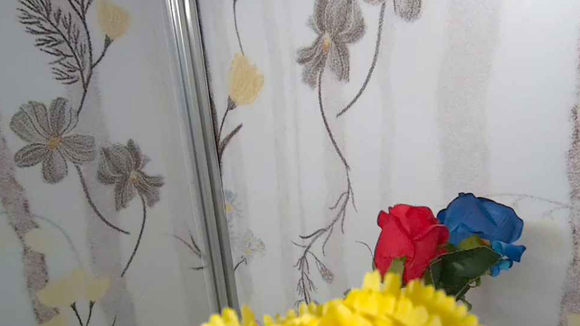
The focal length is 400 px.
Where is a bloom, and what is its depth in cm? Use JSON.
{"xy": [44, 127], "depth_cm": 51.6}
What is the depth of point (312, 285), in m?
0.619
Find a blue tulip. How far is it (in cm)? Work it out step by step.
Location: (474, 217)
Opposite edges: (450, 202), (521, 256)
Span in pixels = sqrt((521 - 450)^2 + (256 - 202)^2) = 89 px
Actual span ≈ 6.4 cm
Depth = focal length * actual span / span in pixels = 400 * 6.4 / 89 = 28.8 cm
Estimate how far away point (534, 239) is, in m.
0.413
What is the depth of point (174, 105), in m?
0.641
